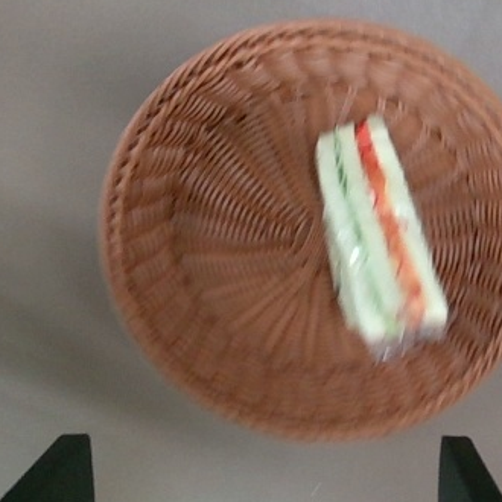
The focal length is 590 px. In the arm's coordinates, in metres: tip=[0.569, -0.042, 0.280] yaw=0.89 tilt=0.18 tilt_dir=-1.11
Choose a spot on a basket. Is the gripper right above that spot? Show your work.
Basket: pixel (213, 248)
Spot straight below the gripper: (322, 206)
Offset right in the image ≈ -0.081 m
Offset up in the image ≈ -0.033 m
Image right, in the arm's axes = (cos(yaw), sin(yaw)) = (cos(0.89), sin(0.89)) = (0.629, 0.777)
Image up, in the arm's axes = (-sin(yaw), cos(yaw)) = (-0.777, 0.629)
Move = offset right * image right + offset up * image up = -0.081 * (0.629, 0.777) + (-0.033) * (-0.777, 0.629) = (-0.025, -0.084) m
Goal = tip + move = (0.569, -0.042) + (-0.025, -0.084) = (0.544, -0.126) m
Length of the move = sqrt((-0.025)^2 + (-0.084)^2) = 0.088 m
Lined up (within 0.02 m)? 0.088 >= 0.02, so no
